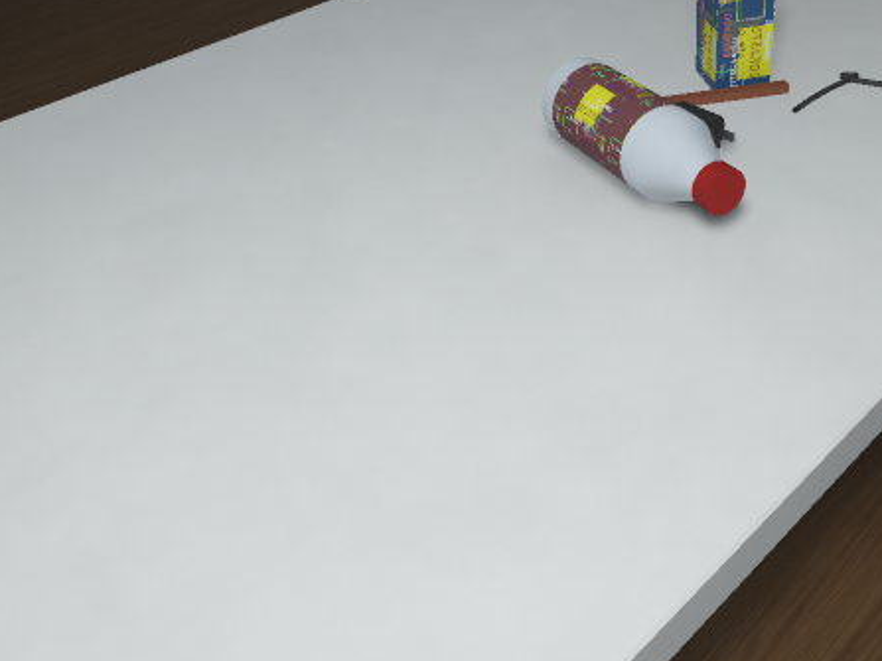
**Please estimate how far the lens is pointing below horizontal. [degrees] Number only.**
37

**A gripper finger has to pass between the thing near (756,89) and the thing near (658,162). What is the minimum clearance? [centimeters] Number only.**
3

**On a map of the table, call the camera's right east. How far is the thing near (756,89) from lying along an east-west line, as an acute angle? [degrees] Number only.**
4

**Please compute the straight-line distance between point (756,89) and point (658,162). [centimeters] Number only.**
19

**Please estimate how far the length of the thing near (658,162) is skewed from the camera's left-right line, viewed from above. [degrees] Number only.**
65

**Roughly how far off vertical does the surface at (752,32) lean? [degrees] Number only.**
0

